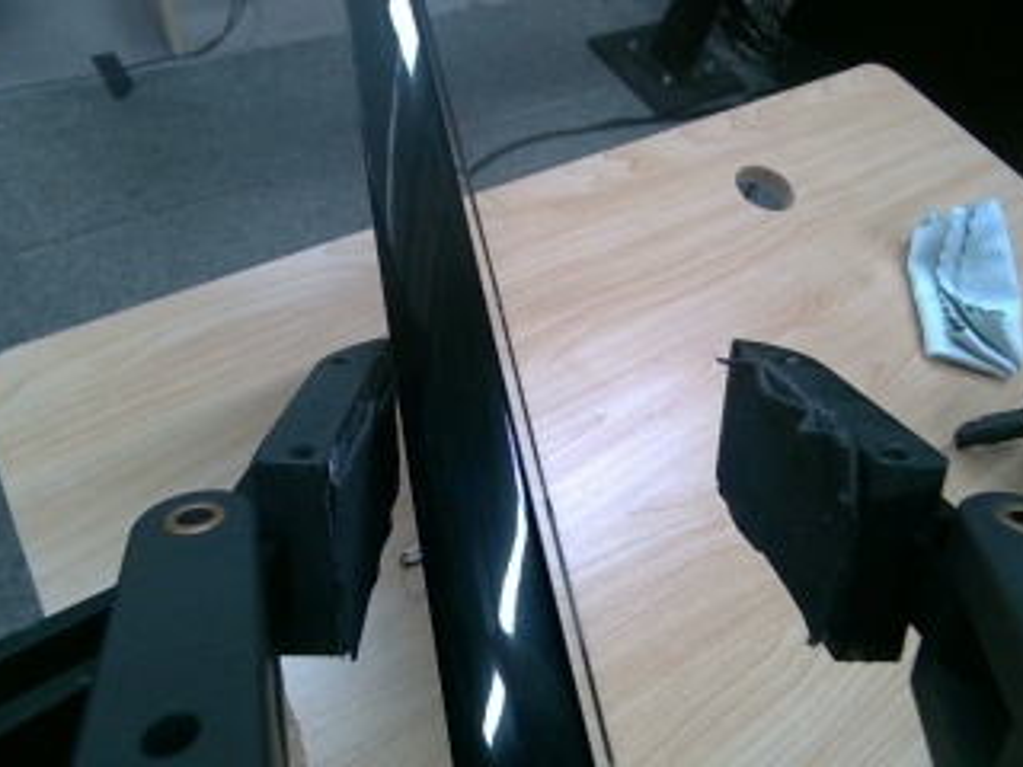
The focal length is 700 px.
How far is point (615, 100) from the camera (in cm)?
159.5
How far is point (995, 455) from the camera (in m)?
0.453
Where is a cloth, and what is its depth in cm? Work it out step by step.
Position in the image: (960, 260)
Opposite edges: (949, 211), (984, 370)
Size in pixels = √((984 − 949)² + (370 − 211)²) = 163 px
Real size ≈ 11.6 cm
Depth = focal length × real size ÷ size in pixels = 700 × 11.6 ÷ 163 = 49.8 cm
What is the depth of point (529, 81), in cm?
158.4
